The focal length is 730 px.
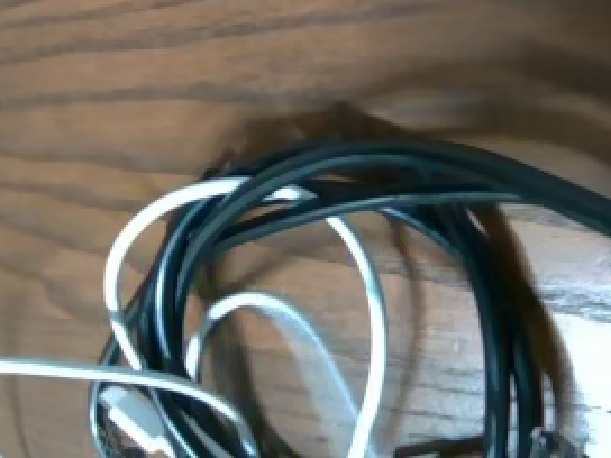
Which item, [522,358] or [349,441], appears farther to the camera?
[349,441]

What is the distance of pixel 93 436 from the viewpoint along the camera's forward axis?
21.3 cm

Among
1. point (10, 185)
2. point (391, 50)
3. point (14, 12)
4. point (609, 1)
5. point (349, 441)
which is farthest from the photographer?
point (10, 185)

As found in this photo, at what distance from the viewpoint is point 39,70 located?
0.196 m

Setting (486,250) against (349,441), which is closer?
(486,250)

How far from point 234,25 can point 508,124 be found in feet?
0.206

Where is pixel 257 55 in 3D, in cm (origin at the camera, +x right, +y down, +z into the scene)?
(-1.0, -3.6, 15.1)

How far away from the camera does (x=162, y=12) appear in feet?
0.539

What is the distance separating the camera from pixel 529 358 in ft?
0.421

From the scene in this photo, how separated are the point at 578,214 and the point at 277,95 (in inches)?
2.60

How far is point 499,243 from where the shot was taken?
0.128 meters

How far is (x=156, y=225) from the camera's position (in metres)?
0.180

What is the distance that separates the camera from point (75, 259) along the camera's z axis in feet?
0.677

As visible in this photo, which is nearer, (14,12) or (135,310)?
(135,310)

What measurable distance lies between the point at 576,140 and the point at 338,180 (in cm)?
4.5

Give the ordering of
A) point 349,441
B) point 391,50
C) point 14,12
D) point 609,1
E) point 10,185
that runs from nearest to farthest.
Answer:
point 609,1 < point 391,50 < point 349,441 < point 14,12 < point 10,185

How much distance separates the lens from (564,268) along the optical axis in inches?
4.81

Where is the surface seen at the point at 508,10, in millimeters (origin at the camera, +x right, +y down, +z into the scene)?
(33, -35, 118)

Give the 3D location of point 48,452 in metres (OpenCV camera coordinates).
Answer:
(-0.085, 0.074, 0.241)

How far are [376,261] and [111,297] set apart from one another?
0.227ft

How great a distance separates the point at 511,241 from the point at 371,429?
0.179ft

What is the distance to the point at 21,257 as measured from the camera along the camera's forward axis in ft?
0.732

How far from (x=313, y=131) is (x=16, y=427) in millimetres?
170
